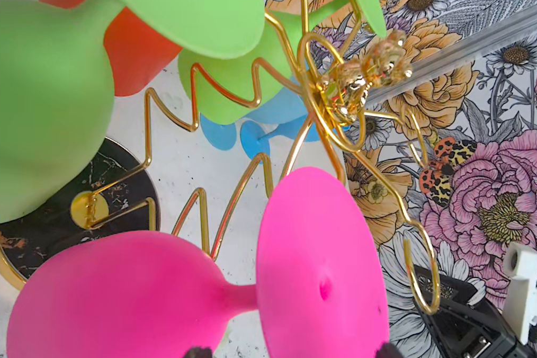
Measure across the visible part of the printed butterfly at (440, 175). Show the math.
Actual size ≈ 14.2 cm
Opposite edges: (429, 197), (459, 140)
Size in the image = √((459 - 429)² + (197 - 140)²) = 64 px
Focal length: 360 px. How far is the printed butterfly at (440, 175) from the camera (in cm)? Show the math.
Depth = focal length × actual size / size in the image = 360 × 14.2 / 64 = 79.9 cm
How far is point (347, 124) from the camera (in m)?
0.206
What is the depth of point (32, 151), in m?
0.143
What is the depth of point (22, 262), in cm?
28.9
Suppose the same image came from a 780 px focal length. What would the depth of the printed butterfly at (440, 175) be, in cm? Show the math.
Depth = focal length × actual size / size in the image = 780 × 14.2 / 64 = 173.1 cm
